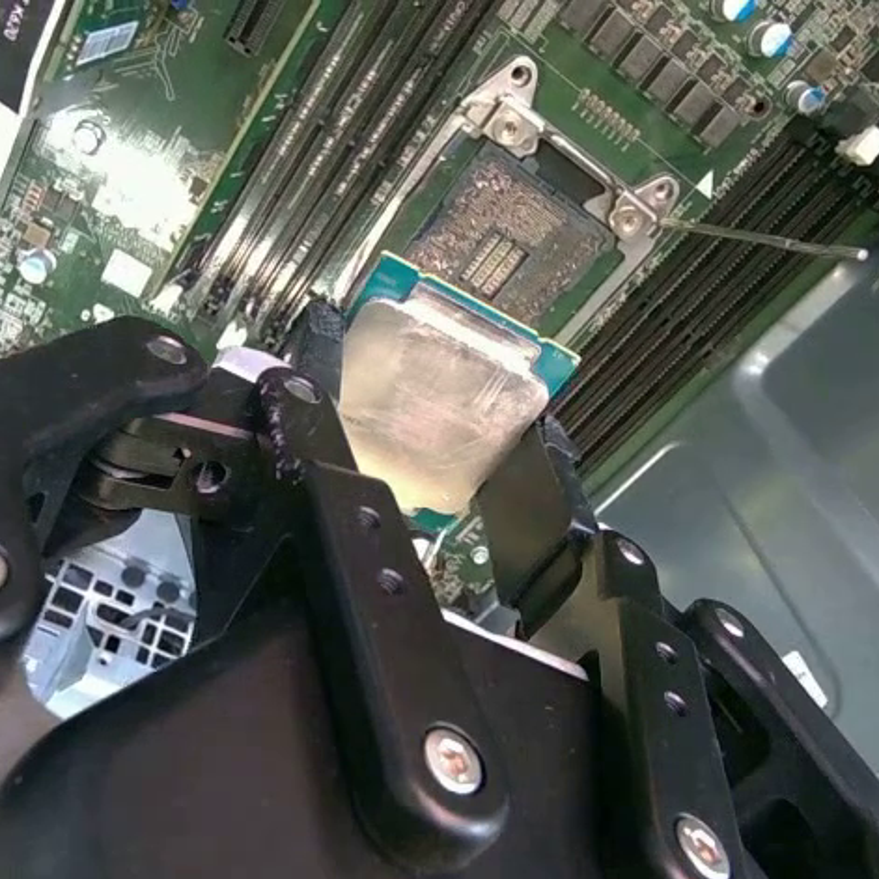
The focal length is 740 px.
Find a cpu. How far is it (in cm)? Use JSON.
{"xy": [441, 404], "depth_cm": 14.6}
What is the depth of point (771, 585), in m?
0.201
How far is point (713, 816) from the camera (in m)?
0.071
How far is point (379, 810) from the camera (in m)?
0.058
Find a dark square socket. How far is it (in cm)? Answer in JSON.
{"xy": [519, 226], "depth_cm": 22.5}
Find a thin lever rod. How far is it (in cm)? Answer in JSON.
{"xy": [771, 241], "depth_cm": 22.6}
